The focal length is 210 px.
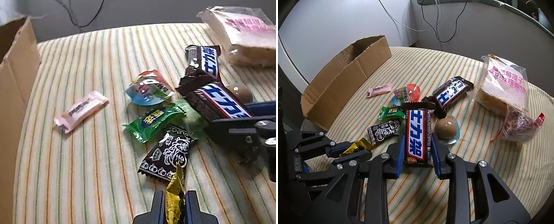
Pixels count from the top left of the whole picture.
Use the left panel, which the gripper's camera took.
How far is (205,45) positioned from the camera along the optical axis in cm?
25.4

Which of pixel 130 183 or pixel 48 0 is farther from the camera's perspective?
pixel 48 0

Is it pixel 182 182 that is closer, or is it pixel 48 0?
pixel 182 182

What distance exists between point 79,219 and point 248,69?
22.6 cm

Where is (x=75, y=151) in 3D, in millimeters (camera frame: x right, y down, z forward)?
(-47, 28, 153)

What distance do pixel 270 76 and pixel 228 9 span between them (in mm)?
120

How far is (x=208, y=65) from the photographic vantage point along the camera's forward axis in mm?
188

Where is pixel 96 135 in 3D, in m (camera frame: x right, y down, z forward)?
(-0.032, 0.017, 0.162)

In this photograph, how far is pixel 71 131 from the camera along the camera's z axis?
0.167m

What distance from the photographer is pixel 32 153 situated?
0.155 metres

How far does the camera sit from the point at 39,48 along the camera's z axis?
27.8cm

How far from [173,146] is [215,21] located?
0.200 metres

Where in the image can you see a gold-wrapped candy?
(173, 207)

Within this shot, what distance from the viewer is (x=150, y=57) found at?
9.18 inches

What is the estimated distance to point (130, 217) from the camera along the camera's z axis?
0.375ft

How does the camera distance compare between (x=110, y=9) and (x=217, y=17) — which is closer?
(x=217, y=17)

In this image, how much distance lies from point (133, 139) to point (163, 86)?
51mm

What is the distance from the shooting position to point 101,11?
1.912 ft
